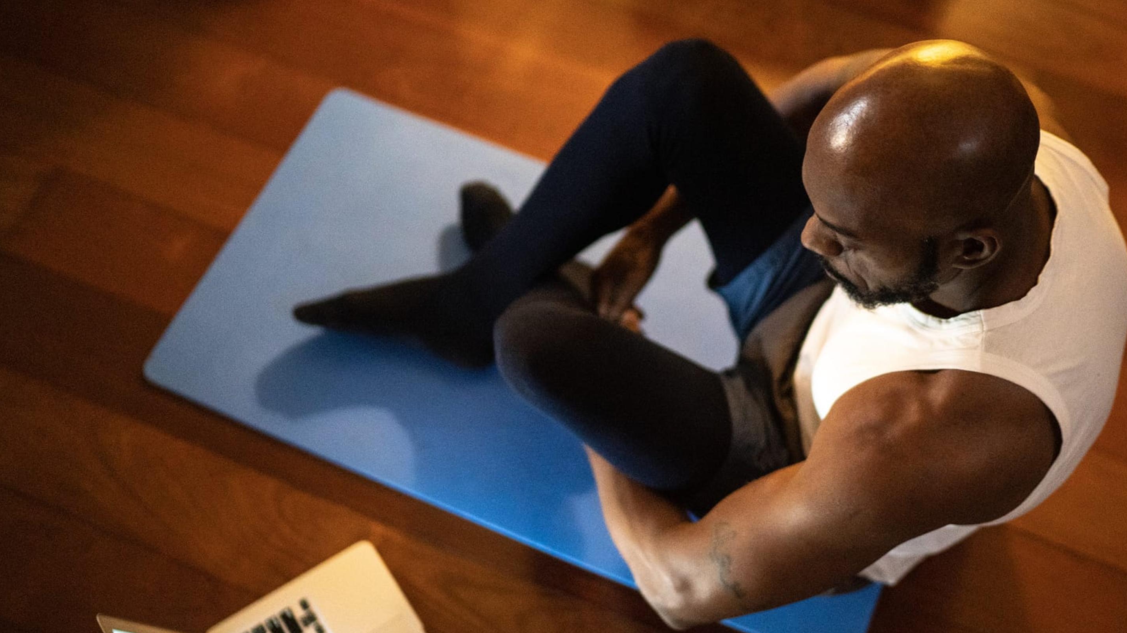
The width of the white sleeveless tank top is 0.39 metres.
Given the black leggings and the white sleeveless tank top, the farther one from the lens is the black leggings.
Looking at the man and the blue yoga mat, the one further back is the blue yoga mat.
